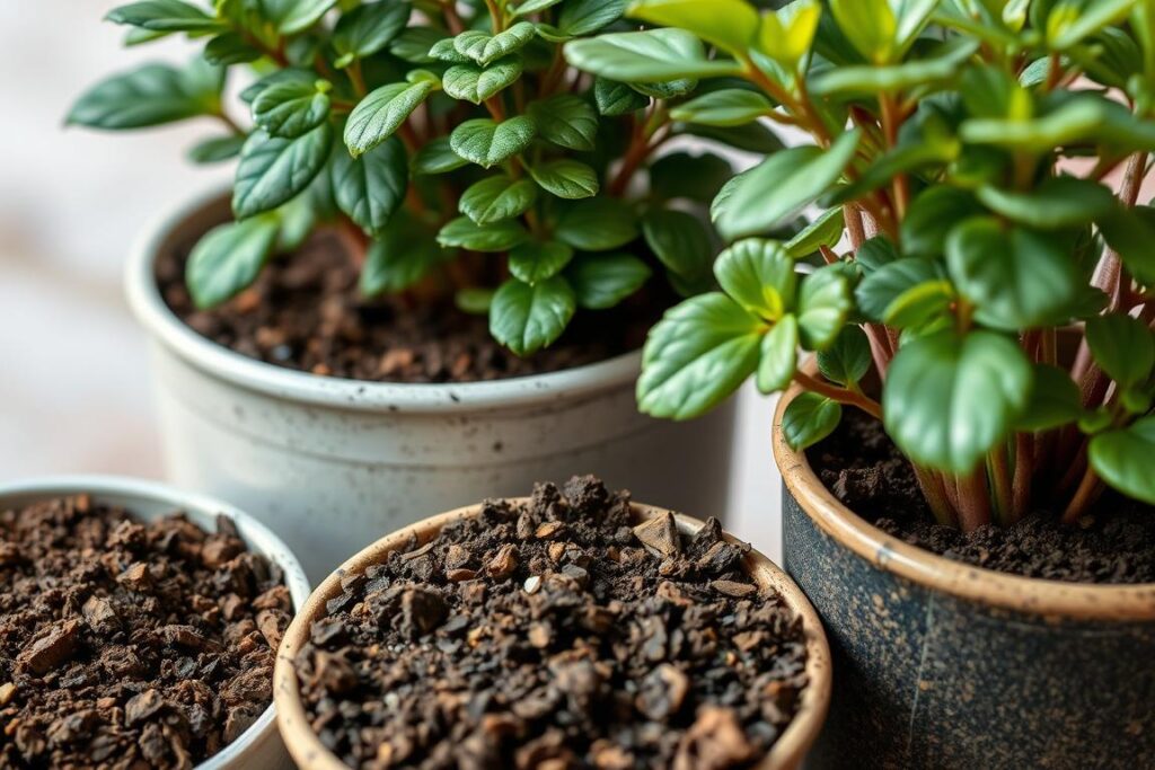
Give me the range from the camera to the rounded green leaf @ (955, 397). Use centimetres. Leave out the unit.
38.8

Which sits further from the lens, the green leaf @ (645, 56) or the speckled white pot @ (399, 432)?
speckled white pot

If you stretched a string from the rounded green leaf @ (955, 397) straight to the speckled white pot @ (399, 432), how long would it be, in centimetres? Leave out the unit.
17.9

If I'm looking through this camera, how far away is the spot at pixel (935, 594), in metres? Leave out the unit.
0.424

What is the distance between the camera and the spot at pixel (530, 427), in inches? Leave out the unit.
20.6

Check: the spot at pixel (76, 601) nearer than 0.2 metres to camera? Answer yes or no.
no

